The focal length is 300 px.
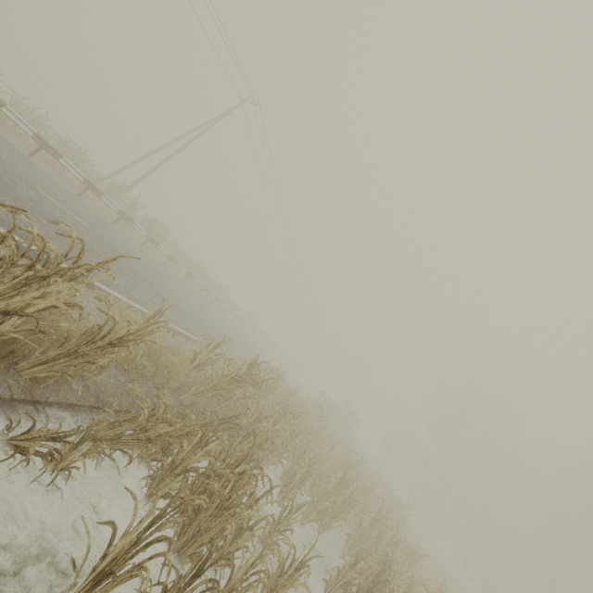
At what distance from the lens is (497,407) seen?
114 ft

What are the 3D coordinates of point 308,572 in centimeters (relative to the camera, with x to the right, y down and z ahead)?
(17, 395, 425)

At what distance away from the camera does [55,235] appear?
7.11 m

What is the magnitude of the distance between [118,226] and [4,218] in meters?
10.8

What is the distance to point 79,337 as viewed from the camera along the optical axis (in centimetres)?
360

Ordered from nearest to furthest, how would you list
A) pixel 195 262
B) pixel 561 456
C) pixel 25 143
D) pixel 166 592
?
pixel 166 592 < pixel 25 143 < pixel 195 262 < pixel 561 456

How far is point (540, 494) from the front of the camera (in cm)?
2658

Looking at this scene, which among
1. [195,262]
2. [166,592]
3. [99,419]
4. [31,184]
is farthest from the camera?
[195,262]

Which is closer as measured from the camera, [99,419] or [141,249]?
[99,419]

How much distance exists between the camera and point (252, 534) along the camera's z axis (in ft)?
15.1

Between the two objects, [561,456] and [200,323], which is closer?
[200,323]

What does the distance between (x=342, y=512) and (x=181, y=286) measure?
1338cm

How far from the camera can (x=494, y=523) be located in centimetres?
2583

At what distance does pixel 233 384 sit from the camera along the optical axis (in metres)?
6.90

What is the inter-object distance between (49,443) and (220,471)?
2287 mm

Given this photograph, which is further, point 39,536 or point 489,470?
point 489,470

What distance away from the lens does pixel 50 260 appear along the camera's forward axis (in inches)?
134

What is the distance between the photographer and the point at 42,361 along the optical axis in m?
3.71
